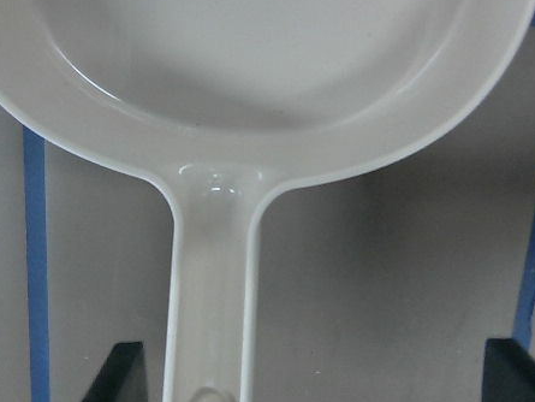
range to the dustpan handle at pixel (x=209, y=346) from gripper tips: 5.2 centimetres.
